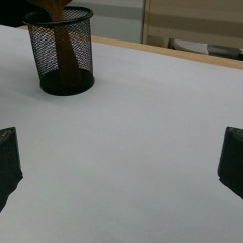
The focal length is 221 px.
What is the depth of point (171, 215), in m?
0.17
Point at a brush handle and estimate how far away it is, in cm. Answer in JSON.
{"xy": [64, 56], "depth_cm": 27.8}
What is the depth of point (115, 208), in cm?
17.3
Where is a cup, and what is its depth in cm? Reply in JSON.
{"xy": [84, 46], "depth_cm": 28.7}
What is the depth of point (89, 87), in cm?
32.2
